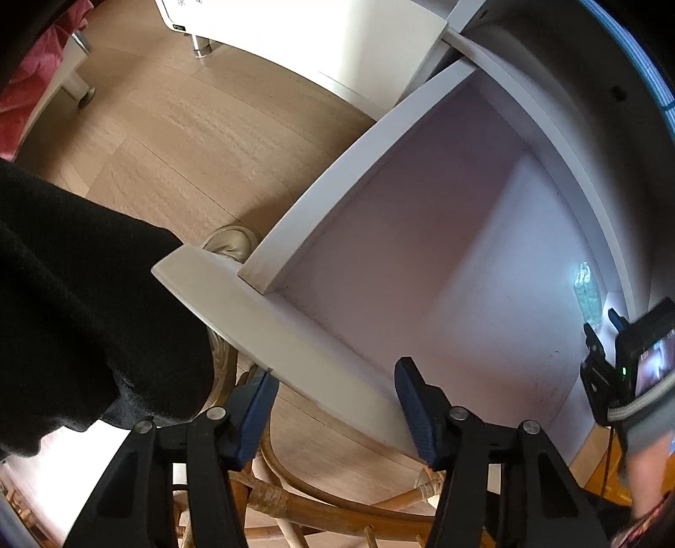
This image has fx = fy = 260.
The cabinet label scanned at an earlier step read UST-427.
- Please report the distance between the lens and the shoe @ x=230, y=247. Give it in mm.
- 301 mm
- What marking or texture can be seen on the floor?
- The floor has a wood-grain texture with visible seams between the planks.
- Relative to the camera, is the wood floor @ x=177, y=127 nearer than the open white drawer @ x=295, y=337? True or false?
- false
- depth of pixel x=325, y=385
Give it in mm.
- 98 mm
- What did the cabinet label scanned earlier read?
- UST-427
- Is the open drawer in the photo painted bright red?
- No, the open drawer is white or pale in colour.
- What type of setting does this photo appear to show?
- An indoor room
